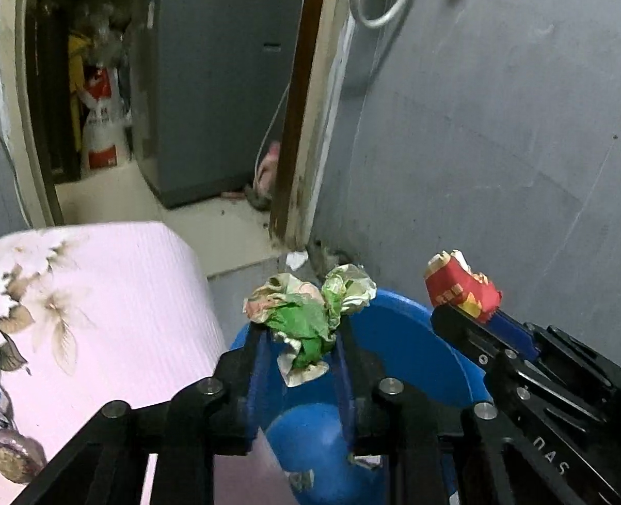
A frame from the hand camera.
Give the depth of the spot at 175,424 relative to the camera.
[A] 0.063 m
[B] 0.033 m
A
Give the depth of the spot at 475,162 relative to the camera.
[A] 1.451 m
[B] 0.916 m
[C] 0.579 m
C
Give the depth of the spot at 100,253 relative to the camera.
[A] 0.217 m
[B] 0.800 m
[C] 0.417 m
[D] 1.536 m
A
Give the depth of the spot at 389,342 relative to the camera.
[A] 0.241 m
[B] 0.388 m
B
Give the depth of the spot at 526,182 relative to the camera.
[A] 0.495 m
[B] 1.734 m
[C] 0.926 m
A
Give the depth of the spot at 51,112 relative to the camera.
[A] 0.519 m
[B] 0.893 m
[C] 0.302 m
B
